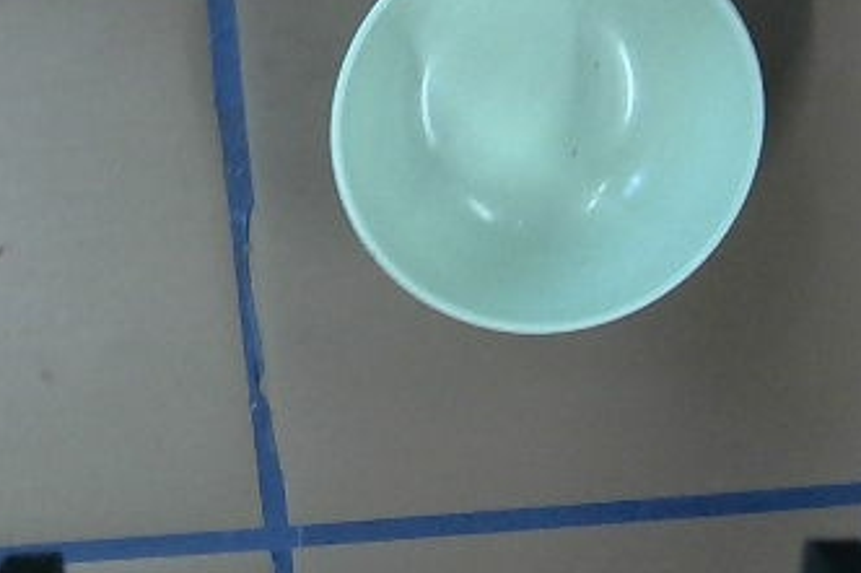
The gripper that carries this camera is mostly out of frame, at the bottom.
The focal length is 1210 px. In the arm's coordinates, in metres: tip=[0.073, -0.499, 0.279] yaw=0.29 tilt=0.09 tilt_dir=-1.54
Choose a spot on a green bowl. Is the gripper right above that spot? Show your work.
Green bowl: at (548, 99)
Where the gripper would land: (391, 158)
Error right in the image ≈ 0.056 m
Error up in the image ≈ 0.014 m
Image right, in the arm's axes = (cos(yaw), sin(yaw)) = (cos(0.29), sin(0.29)) = (0.958, 0.286)
Image up, in the arm's axes = (-sin(yaw), cos(yaw)) = (-0.286, 0.958)
Move = error right × image right + error up × image up = 0.056 × (0.958, 0.286) + 0.014 × (-0.286, 0.958) = (0.050, 0.029) m
Target = tip + move = (0.073, -0.499) + (0.050, 0.029) = (0.123, -0.470) m
Length of the move = √(0.050² + 0.029²) = 0.058 m
Lined up (within 0.02 m)? 0.058 ≥ 0.02, so no
